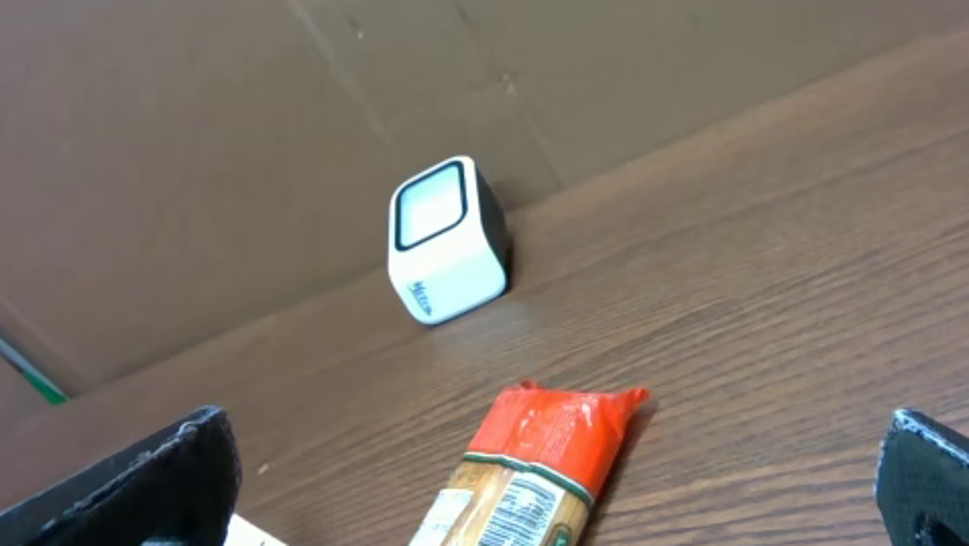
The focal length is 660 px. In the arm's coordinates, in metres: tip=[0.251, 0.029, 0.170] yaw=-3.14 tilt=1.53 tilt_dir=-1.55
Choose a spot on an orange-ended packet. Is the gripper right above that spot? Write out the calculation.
Orange-ended packet: at (505, 520)
Going straight down, the gripper lands: below the picture
Offset right in the picture ≈ -0.108 m
Offset up in the picture ≈ 0.126 m
Picture right, in the arm's axes = (cos(yaw), sin(yaw)) = (cos(-3.14), sin(-3.14)) = (-1.000, -0.002)
Picture up, in the arm's axes = (-sin(yaw), cos(yaw)) = (0.002, -1.000)
Move = offset right · picture right + offset up · picture up = -0.108 · (-1.000, -0.002) + 0.126 · (0.002, -1.000) = (0.108, -0.126) m
New position = tip + move = (0.251, 0.029) + (0.108, -0.126) = (0.359, -0.097) m
Distance to move = √(0.108² + (-0.126)²) = 0.166 m
Lined up (within 0.02 m)? 0.166 ≥ 0.02, so no
